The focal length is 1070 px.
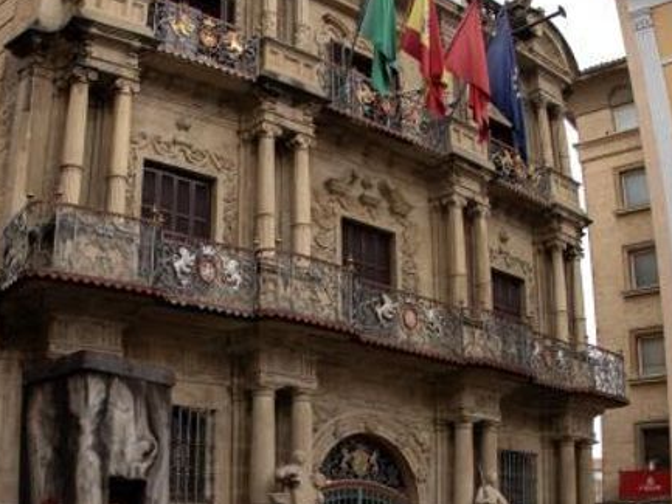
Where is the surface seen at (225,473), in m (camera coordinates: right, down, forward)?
(-1.68, 3.39, 16.29)

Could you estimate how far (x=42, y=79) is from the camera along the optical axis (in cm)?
1609

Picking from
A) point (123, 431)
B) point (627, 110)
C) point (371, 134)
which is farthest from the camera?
point (627, 110)

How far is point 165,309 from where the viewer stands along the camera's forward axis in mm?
15367

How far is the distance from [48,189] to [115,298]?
2258 millimetres

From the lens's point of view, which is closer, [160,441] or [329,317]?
[160,441]

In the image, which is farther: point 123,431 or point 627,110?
point 627,110

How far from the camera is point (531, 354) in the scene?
2180cm

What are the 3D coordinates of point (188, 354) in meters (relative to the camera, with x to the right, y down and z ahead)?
(-2.25, 1.56, 16.22)

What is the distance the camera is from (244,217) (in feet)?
58.0

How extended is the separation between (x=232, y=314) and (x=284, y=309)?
3.17ft

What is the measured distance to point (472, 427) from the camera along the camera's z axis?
65.9 ft

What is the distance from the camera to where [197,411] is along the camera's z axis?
16200 millimetres

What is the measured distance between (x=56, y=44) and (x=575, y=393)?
41.8ft

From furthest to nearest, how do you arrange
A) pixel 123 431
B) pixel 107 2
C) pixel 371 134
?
pixel 371 134 → pixel 107 2 → pixel 123 431

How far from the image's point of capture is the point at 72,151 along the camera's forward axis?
50.6ft

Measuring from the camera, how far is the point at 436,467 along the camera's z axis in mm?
19818

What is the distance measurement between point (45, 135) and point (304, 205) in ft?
14.9

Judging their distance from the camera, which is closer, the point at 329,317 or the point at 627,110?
the point at 329,317

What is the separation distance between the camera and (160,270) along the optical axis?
15300 mm

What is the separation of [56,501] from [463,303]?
1802 cm

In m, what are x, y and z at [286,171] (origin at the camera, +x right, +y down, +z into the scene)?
(-0.85, -1.38, 18.30)

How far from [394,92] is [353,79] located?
1288 mm
